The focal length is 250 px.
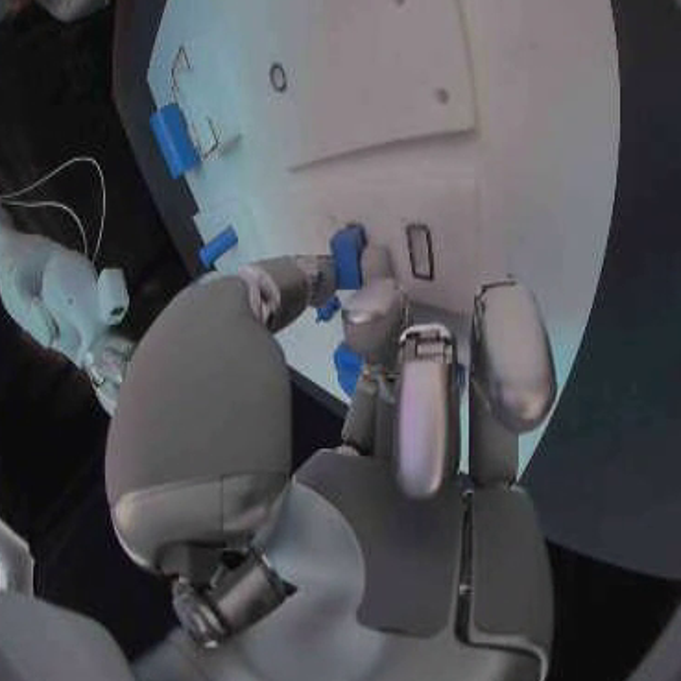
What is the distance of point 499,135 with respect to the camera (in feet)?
0.214

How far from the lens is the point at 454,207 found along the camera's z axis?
87 mm

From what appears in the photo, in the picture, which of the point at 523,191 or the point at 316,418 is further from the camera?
the point at 316,418

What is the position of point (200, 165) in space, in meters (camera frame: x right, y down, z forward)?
(-0.143, -0.140, 0.204)

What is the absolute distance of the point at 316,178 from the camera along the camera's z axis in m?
0.126

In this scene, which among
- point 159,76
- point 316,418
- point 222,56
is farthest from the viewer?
point 316,418

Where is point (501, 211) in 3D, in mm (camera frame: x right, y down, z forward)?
(63, -38, 80)

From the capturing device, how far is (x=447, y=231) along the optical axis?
9.5 cm

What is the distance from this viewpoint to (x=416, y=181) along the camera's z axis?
0.301 feet

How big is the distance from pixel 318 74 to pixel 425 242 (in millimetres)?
77

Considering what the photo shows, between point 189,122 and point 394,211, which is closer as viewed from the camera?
point 394,211

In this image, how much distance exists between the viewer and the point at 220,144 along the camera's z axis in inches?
5.37

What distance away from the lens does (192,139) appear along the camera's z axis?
0.553 feet

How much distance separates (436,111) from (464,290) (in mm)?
63

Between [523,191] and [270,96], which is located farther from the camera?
[270,96]

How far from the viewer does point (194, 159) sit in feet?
0.615

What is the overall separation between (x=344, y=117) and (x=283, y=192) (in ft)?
0.237

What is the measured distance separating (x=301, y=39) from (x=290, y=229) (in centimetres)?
10.2

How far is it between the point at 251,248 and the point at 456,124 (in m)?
0.192

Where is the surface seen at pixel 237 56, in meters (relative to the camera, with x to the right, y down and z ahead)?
(-0.059, -0.129, 0.097)

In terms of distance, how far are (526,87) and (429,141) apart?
1.62 inches

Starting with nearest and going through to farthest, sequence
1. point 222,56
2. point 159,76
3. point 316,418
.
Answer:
point 222,56 < point 159,76 < point 316,418

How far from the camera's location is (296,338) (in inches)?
11.51
